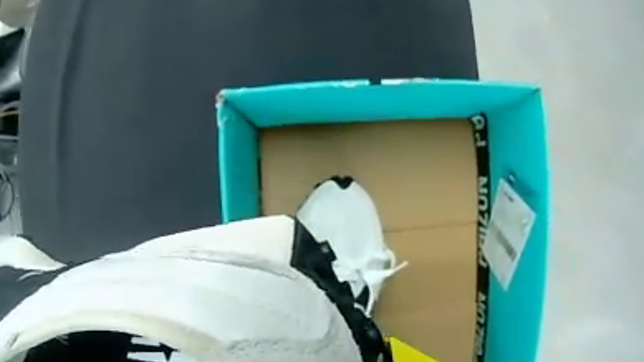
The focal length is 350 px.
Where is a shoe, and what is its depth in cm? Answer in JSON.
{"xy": [340, 215], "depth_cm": 36.1}
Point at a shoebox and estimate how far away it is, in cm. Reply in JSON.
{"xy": [447, 152], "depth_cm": 42.7}
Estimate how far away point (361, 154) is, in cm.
41.2
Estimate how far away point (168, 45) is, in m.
0.369
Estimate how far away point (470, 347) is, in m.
0.459
